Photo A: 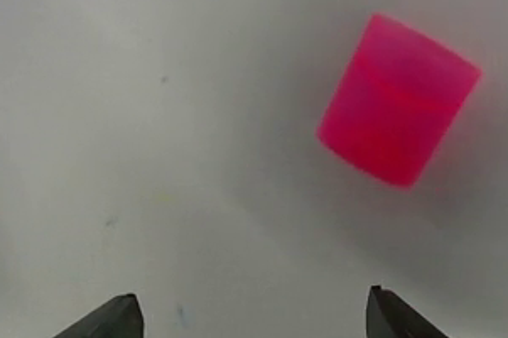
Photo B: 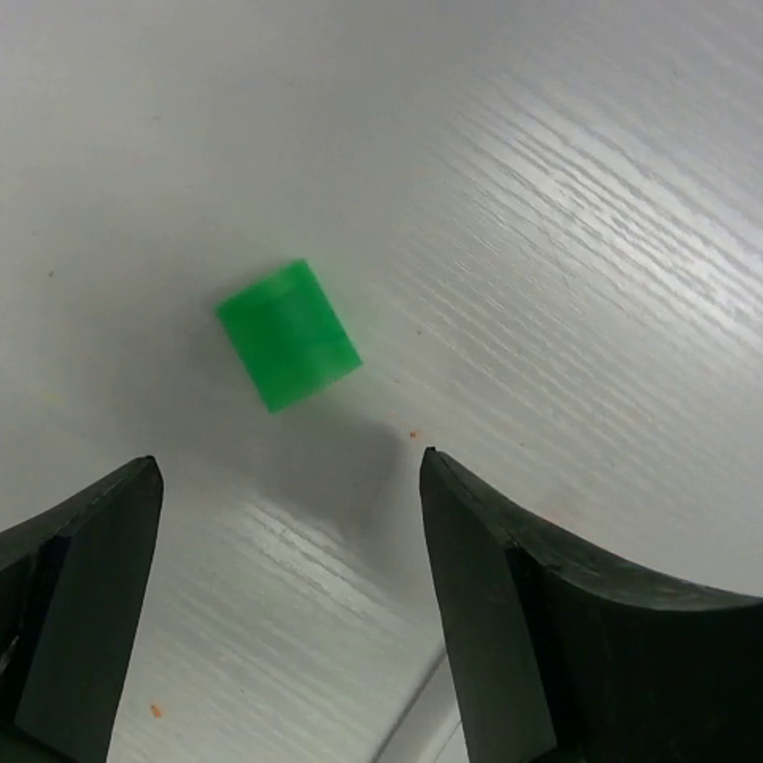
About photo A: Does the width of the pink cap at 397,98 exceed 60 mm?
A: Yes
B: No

B

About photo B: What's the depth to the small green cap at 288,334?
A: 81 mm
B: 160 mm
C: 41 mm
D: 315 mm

B

